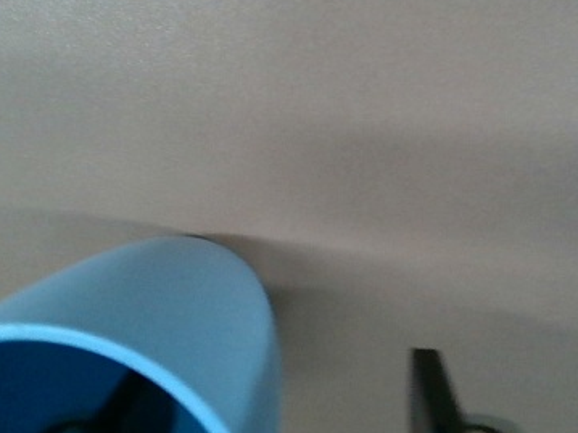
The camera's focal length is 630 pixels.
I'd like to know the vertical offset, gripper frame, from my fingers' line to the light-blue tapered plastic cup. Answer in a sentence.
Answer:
Move 33 millimetres up.
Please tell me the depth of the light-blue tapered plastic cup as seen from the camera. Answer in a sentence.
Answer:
It's roughly 123 millimetres from the lens.
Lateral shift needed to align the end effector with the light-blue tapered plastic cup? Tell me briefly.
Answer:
Around 23 millimetres left.
